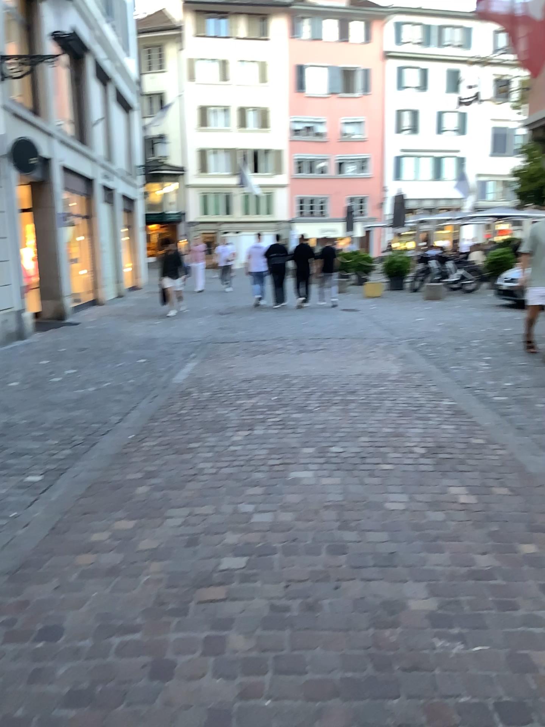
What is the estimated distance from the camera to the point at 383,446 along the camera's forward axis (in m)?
3.92

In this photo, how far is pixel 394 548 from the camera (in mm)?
2574

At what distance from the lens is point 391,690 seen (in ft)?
5.69

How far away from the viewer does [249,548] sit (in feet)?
8.59

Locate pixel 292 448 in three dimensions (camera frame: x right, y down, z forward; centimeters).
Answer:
(14, 60, 392)

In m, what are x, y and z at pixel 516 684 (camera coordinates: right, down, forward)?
(0.72, 0.96, 1.77)

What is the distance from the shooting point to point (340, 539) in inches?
105

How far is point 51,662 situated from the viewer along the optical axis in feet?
6.35

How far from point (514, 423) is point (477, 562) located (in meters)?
2.18

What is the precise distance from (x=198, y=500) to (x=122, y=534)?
0.47m

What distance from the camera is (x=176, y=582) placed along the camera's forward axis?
2.37m

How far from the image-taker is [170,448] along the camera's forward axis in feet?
13.3

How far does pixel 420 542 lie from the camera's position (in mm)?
2619

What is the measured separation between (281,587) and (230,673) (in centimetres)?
50

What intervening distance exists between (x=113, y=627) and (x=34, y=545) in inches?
35.0

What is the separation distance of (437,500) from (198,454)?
1.55 m

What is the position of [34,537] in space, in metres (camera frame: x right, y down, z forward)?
(-1.13, 0.86, 2.88)
